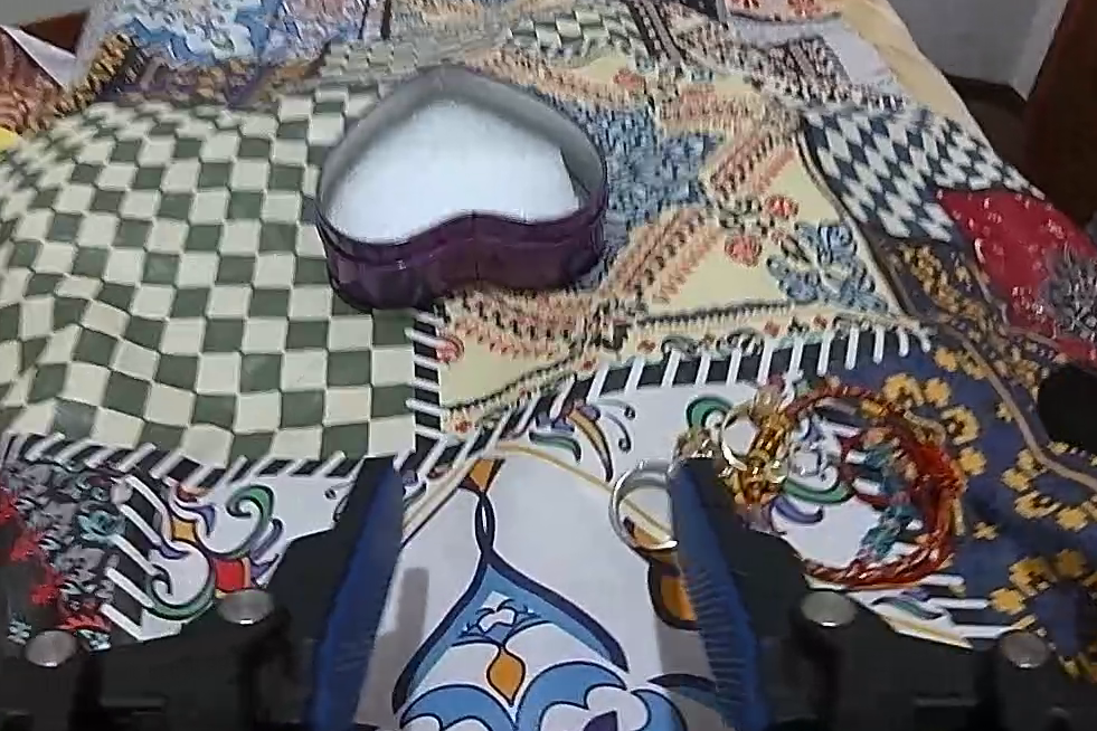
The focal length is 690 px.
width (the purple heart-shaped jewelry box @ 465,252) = 10 centimetres
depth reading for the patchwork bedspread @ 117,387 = 19 centimetres
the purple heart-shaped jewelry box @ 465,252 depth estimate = 23 centimetres
